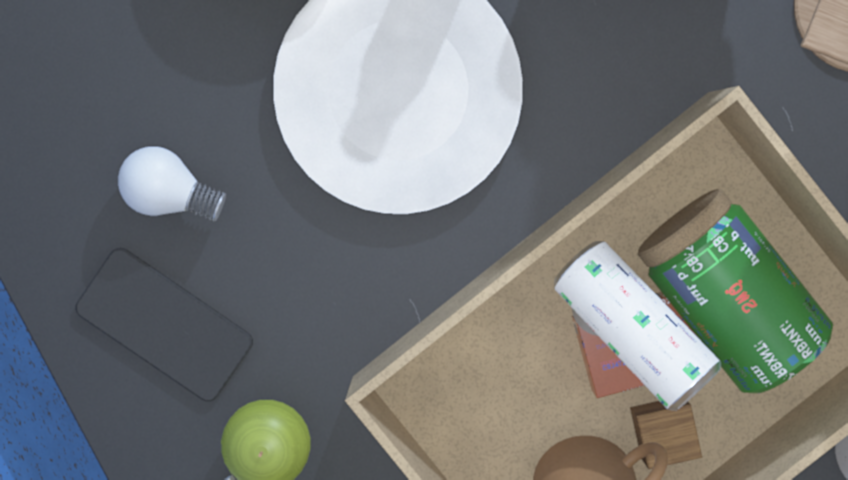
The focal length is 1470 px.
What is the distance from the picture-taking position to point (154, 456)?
4.070ft

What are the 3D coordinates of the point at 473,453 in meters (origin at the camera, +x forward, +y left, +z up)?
(1.237, -0.042, -0.180)

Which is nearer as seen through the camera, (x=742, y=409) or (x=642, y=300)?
(x=642, y=300)

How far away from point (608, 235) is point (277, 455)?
327mm

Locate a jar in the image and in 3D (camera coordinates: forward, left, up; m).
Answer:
(736, 293), at (1.106, -0.236, -0.040)

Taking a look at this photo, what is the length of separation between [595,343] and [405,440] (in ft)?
0.567

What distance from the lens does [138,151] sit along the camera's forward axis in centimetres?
118.7

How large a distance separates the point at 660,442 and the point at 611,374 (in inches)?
2.67

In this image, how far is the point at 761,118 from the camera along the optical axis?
110.2cm

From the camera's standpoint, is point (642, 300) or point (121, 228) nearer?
point (642, 300)

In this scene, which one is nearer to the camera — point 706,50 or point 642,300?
point 642,300

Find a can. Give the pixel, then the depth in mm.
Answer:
(636, 325), 1087 mm

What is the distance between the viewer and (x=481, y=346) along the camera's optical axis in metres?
1.231

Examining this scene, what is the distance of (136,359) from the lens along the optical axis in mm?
1235

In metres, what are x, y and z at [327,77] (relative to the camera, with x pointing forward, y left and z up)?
(1.216, 0.080, 0.135)

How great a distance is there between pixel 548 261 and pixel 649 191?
102 mm

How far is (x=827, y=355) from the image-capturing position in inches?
48.46

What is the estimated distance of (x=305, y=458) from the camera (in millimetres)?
1196

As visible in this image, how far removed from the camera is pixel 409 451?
3.822ft
